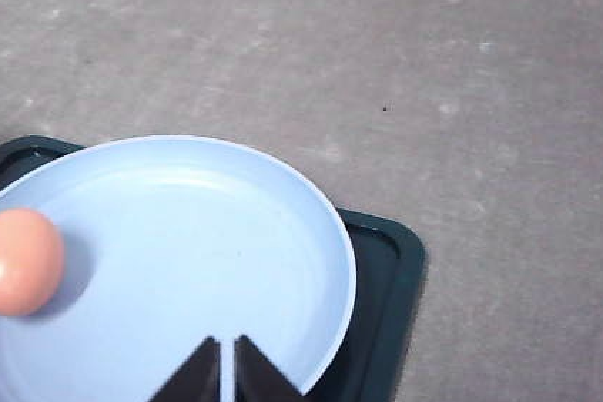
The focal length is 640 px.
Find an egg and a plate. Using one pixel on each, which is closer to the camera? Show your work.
Egg: pixel (17, 248), depth ≈ 29.3 cm
Plate: pixel (198, 237), depth ≈ 34.5 cm
Compare the depths: 29.3 < 34.5
Closer: egg
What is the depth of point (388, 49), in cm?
47.9
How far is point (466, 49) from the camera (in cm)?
47.2
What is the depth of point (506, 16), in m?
0.502
